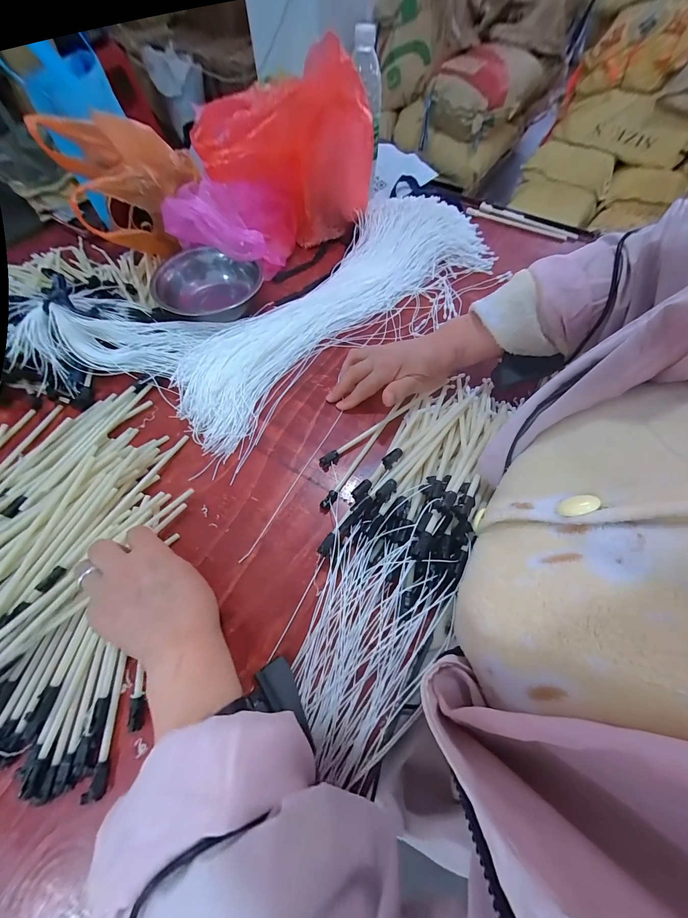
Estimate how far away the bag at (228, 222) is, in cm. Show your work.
Edges: (166, 198), (294, 248)
Real span ≈ 22.0 cm
Span in the image = √((294 − 166)² + (248 − 198)²) = 137 px
Focal length ≈ 310 px
Depth = focal length × real span / span in the image = 310 × 22.0 / 137 = 49.8 cm
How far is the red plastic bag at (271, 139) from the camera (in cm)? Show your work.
Edges: (207, 175), (363, 84)
Real span ≈ 27.9 cm
Span in the image = √((363 − 207)² + (175 − 84)²) = 181 px
Depth = focal length × real span / span in the image = 310 × 27.9 / 181 = 47.8 cm
